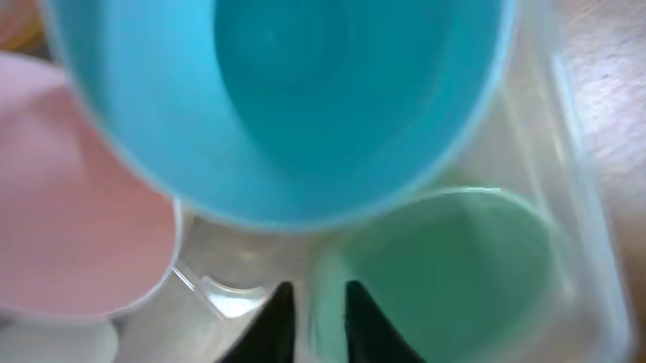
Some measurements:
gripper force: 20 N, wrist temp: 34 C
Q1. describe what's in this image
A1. A blurry close-up of blue, pink and green cup-like containers in a clear bin, with dark gripper tips at the bottom edge.

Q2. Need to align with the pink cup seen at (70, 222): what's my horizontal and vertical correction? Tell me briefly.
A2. Adjust 7.4 centimetres left and 2.0 centimetres up.

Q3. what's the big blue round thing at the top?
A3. It's a blue cup or bowl, seen from above.

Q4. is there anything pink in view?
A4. Yes, there's a pink cup-like object on the left.

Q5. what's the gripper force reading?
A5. 20 N

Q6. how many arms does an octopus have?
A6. Eight

